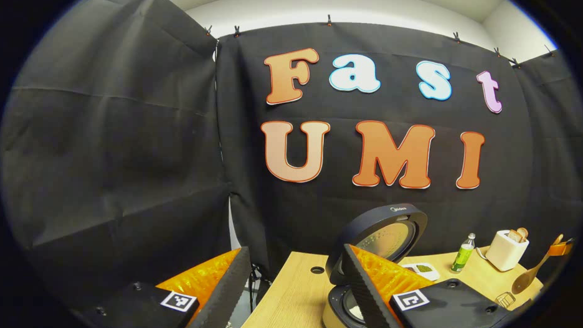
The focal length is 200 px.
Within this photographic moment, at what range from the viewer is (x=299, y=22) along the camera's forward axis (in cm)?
86.6

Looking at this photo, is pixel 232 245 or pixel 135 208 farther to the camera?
pixel 232 245

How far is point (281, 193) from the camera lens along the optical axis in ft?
3.23

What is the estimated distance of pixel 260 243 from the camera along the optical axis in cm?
110.3

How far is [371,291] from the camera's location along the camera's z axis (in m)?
0.08

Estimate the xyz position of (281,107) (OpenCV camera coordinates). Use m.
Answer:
(-0.050, -0.305, 0.919)

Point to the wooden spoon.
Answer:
[529, 277]

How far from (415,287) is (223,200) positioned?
3.312ft

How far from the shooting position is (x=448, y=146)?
0.72 meters

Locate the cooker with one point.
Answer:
(344,327)

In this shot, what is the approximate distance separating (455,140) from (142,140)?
4.233 feet

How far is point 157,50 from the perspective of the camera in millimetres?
533

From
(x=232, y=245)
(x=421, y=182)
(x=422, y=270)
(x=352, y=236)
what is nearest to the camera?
(x=352, y=236)

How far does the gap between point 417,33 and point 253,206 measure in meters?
1.47

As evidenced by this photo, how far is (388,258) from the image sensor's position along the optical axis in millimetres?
416

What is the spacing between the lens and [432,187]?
0.75m

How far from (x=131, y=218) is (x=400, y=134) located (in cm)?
108.0

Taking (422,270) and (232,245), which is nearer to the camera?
(422,270)

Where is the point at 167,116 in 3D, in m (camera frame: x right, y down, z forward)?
(-0.482, -0.212, 0.647)
